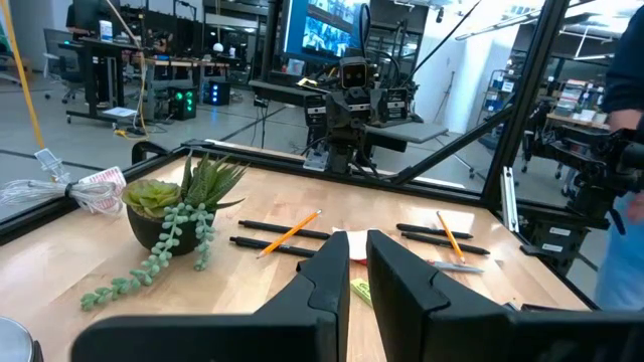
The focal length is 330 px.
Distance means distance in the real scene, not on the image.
Straight-line distance, the spot at pixel (x=95, y=107) to the spot at pixel (x=260, y=77)? Answer: Roughly 2.99 m in a straight line.
Would you say the spot at pixel (x=95, y=107) sits under 8 m away from the camera? Answer yes or no. Answer: yes
Find the distance between the spot at pixel (x=176, y=15) and the camera. Answer: The spot at pixel (x=176, y=15) sits about 3.68 m away.
What distance separates the spot at pixel (x=176, y=15) from the spot at pixel (x=497, y=51)? Answer: About 3.94 m apart.
If I'm looking through this camera, how far away is the spot at pixel (x=53, y=245)? Answer: 0.37 m, roughly.
In terms of distance to the camera, which is greater: the spot at pixel (x=260, y=77) or the spot at pixel (x=497, y=51)? Answer: The more distant is the spot at pixel (x=497, y=51).
So how far away from us is the spot at pixel (x=344, y=64) in this picture? Answer: 0.57 m from the camera.
I need the actual distance from the spot at pixel (x=53, y=245) to the spot at pixel (x=415, y=259), not the on-screen one. Answer: 0.44 m or so.
